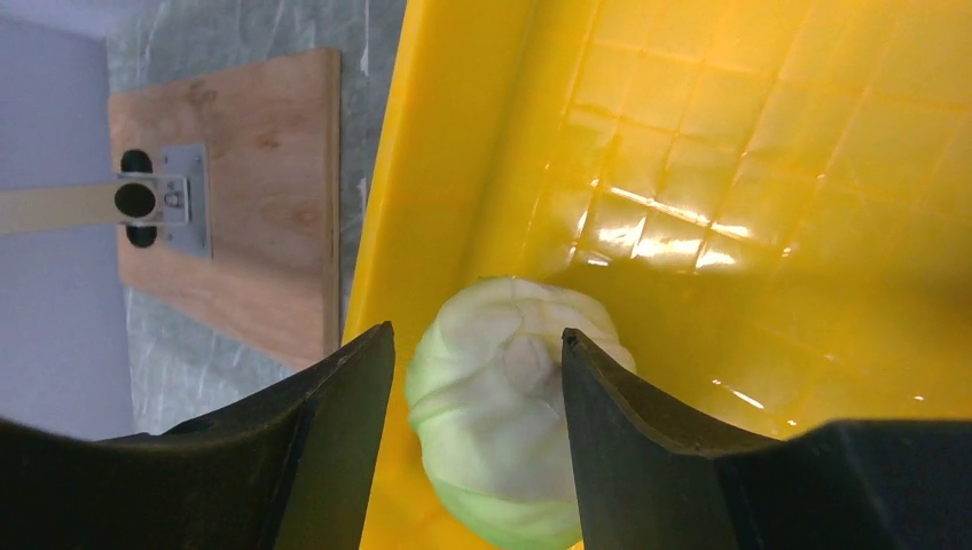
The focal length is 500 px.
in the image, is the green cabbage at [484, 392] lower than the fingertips Yes.
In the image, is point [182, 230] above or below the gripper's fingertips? Above.
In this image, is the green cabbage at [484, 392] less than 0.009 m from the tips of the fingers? No.
